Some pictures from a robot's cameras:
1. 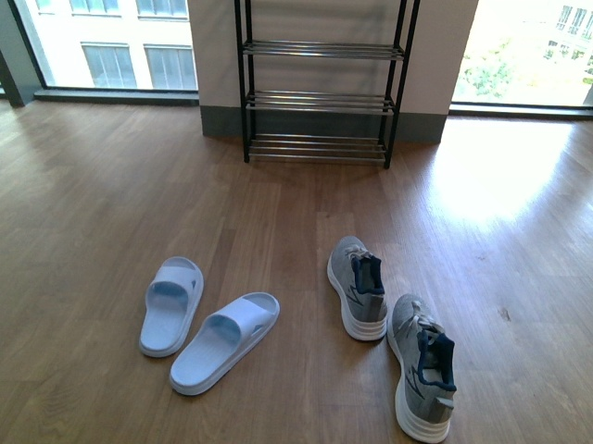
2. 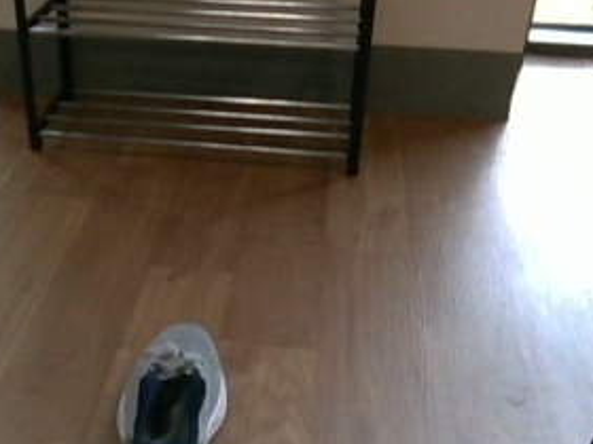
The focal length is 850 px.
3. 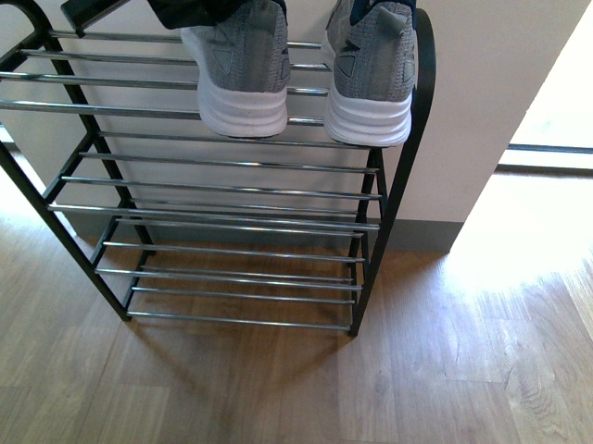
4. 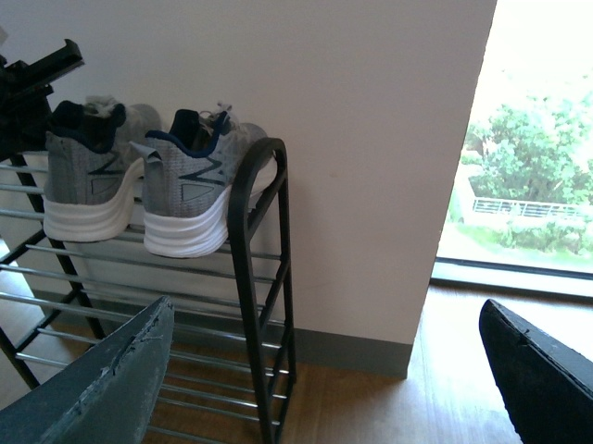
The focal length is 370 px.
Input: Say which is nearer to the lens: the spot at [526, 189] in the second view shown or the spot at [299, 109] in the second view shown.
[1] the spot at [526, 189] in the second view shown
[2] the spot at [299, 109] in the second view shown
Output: [1] the spot at [526, 189] in the second view shown
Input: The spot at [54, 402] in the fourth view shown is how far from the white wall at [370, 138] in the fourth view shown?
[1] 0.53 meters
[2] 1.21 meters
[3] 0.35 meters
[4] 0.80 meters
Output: [1] 0.53 meters
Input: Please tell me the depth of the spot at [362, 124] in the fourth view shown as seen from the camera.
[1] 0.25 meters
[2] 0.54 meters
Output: [2] 0.54 meters
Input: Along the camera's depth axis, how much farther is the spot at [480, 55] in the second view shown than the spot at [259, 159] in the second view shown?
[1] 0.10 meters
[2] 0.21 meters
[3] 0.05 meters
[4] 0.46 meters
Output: [2] 0.21 meters
